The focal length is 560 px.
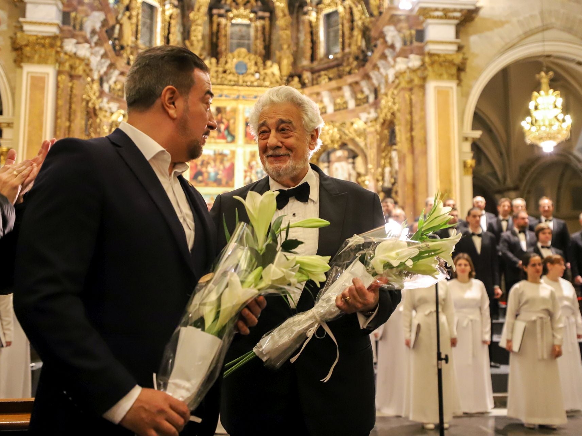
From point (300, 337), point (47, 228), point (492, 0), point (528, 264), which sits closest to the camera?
point (47, 228)

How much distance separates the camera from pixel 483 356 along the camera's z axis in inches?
279

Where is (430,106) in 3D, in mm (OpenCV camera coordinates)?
(2745, -2192, 11106)

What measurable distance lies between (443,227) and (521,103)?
54.6 ft

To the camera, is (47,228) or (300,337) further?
(300,337)

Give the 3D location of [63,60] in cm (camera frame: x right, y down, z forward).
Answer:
(-451, -314, 1117)

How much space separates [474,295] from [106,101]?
10451 millimetres

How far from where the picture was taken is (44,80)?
10861 mm

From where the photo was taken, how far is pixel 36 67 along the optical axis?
10.8 m

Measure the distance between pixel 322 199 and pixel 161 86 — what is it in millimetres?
1010

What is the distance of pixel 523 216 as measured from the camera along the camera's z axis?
9.49 meters

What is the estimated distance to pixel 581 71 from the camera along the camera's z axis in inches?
471

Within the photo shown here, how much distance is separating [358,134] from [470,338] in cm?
826

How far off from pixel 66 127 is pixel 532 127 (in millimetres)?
9049

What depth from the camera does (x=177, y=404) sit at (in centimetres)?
146

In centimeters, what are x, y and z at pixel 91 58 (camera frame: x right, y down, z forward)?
(-431, -344, 1214)

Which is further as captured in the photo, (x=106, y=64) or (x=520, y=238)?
(x=106, y=64)

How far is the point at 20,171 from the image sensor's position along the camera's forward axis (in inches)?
80.3

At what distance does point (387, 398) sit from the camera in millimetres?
7213

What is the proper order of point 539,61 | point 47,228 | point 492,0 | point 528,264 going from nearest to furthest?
1. point 47,228
2. point 528,264
3. point 492,0
4. point 539,61

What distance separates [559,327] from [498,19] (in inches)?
291

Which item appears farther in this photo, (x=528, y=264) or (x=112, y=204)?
(x=528, y=264)

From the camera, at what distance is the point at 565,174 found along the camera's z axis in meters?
18.0
